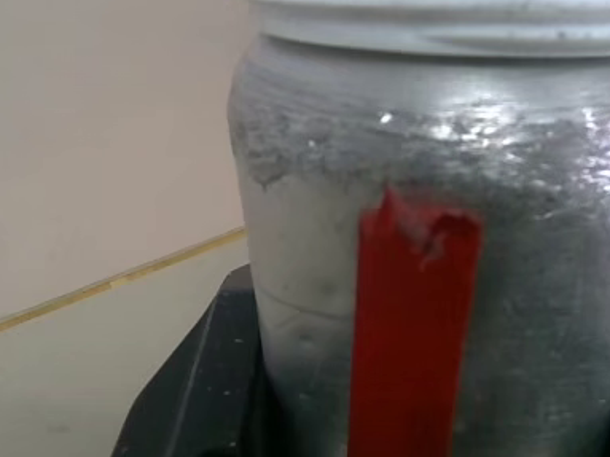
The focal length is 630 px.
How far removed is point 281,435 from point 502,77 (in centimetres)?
4.3

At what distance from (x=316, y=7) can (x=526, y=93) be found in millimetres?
20

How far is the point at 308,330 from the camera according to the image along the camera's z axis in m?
0.06

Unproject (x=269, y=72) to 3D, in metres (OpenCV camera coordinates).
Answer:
(-0.003, -0.015, 0.061)

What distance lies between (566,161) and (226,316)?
41 millimetres

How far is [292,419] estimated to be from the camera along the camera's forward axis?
0.07 metres

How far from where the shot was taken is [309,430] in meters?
0.06

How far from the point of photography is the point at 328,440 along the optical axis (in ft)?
0.21

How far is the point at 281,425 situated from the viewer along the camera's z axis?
68 millimetres

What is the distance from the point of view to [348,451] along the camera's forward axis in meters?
0.06

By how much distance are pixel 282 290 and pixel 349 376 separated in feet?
0.03

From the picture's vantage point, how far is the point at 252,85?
63mm

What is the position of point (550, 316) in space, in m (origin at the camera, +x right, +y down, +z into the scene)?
(0.022, 0.008, 0.055)

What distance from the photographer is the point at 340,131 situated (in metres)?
0.06

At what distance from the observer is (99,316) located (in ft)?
0.66

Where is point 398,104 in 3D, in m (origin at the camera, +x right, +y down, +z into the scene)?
(0.008, -0.011, 0.055)

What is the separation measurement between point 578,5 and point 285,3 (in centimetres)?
2.6
